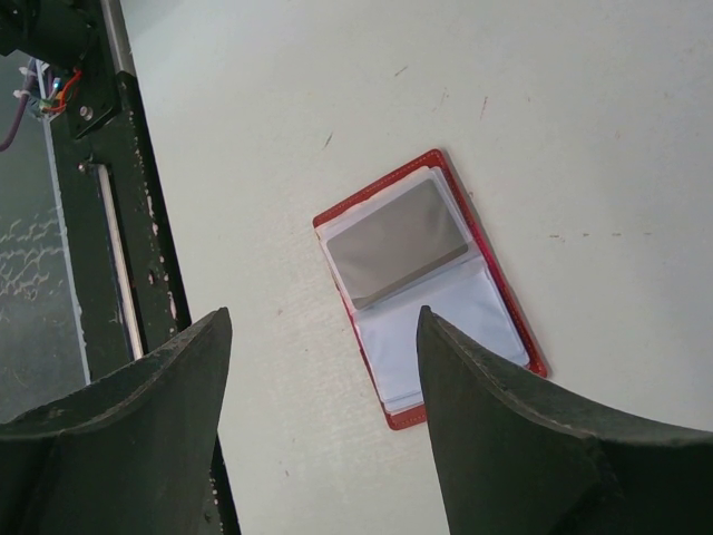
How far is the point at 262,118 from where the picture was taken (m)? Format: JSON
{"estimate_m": 0.389}
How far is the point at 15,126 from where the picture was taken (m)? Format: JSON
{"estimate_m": 0.517}
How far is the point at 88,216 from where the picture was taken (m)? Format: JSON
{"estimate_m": 0.463}
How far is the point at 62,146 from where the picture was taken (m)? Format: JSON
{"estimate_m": 0.493}
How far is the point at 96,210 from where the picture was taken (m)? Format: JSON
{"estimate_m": 0.460}
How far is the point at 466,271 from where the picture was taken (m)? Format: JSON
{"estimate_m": 0.302}
